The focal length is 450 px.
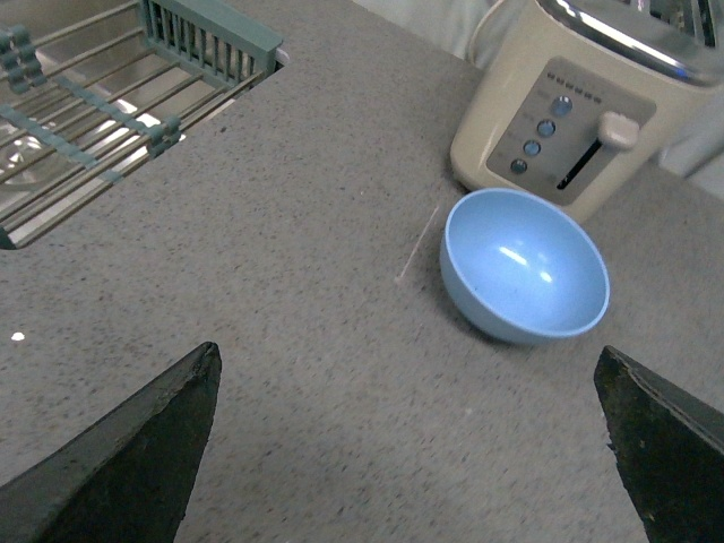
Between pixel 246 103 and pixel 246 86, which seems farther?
pixel 246 86

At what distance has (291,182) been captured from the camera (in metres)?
0.40

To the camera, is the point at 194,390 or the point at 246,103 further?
the point at 246,103

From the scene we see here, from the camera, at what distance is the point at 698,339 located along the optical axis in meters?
0.41

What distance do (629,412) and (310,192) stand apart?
0.34m

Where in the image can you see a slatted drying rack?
(137, 79)

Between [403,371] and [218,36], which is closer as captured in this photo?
[403,371]

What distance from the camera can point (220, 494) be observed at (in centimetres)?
24.6

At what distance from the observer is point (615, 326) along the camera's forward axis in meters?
0.40

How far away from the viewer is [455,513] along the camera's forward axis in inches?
10.63

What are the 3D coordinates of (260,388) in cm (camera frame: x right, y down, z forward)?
(-6.3, 6.9, 28.4)

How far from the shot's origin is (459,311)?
360 millimetres

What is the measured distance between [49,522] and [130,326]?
25.6cm

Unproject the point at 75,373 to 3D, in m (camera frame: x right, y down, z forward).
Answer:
(-0.168, 0.056, 0.263)

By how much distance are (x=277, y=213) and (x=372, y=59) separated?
0.960 feet

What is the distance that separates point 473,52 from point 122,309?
1.730 ft

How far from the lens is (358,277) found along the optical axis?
1.160 ft

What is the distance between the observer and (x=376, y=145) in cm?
45.5
